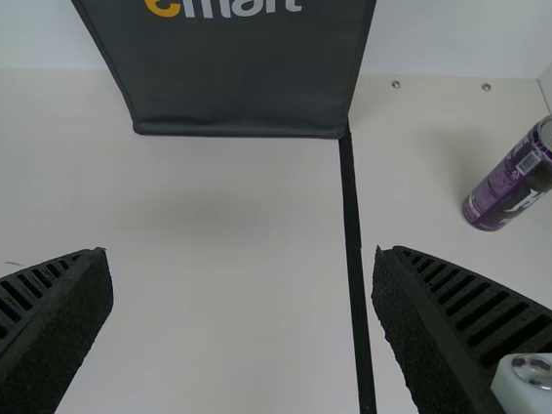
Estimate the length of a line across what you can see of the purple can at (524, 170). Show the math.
True span ≈ 5.6 cm
Edge pixels: (509, 151), (543, 194)
Apparent span = √((543 − 509)² + (194 − 151)²) = 55 px
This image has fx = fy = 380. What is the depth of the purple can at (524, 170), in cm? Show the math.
Distance = focal length × true span / apparent span = 380 × 5.6 / 55 = 38.7 cm
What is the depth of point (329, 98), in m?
0.484
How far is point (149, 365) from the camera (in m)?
0.408
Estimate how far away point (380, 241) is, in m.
0.476
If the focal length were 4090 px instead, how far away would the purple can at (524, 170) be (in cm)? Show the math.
Distance = focal length × true span / apparent span = 4090 × 5.6 / 55 = 416.4 cm
